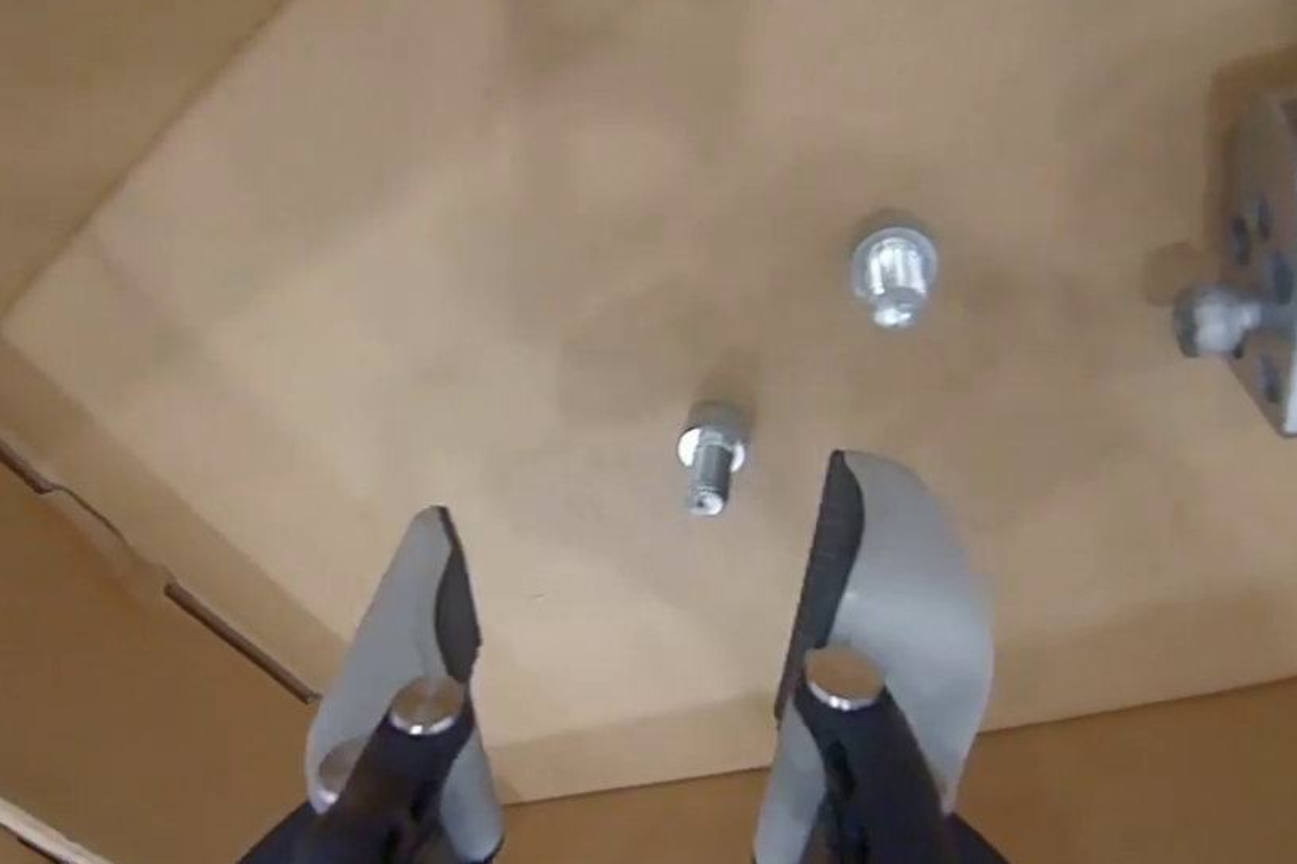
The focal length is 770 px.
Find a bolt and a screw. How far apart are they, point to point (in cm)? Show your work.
Bolt: at (895, 264), depth ≈ 11.3 cm
Screw: at (717, 433), depth ≈ 14.0 cm
Offset across the image ≈ 3.1 cm
Depth offset = 14.0 - 11.3 = 2.7 cm
Straight-line distance = sqrt(offset across the image^2 + depth offset^2) = sqrt(3.1^2 + 2.7^2) = 4.1 cm
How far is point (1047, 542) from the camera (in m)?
0.145
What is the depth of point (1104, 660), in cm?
16.1
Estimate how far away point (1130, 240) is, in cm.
11.0
